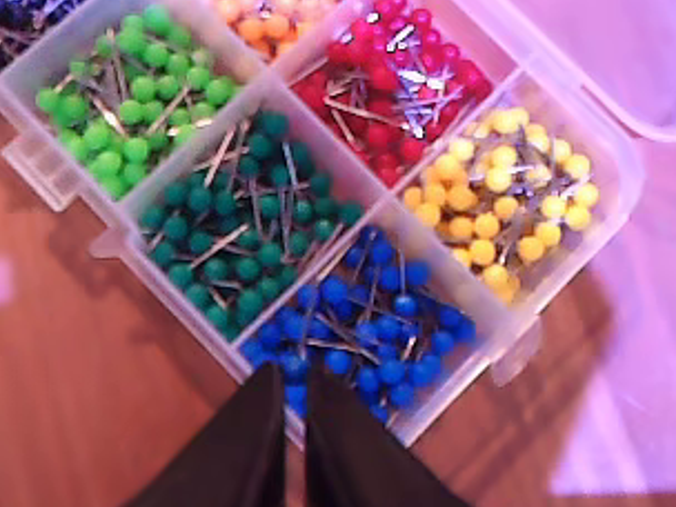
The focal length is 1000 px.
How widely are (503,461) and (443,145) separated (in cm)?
4.9

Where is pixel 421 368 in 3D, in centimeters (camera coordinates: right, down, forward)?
(1.2, 1.7, 14.9)

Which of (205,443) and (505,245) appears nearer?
(205,443)

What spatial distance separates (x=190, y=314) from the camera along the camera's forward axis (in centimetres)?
14.2

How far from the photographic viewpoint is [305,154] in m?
0.151

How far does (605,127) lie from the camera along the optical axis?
6.10 inches

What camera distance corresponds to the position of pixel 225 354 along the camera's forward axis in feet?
0.472

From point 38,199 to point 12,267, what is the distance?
0.011m

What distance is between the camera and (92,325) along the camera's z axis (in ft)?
0.500

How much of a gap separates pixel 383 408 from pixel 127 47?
66 millimetres

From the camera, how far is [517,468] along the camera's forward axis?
0.157 metres

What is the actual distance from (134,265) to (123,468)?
3.1 cm

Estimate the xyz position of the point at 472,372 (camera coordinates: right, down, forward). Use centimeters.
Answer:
(1.9, 1.7, 14.9)

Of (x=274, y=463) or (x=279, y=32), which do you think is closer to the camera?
(x=274, y=463)

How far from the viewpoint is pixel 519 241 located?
0.153 m

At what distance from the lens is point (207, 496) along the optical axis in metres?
0.095

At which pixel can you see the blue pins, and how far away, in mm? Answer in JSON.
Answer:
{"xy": [363, 323], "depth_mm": 149}
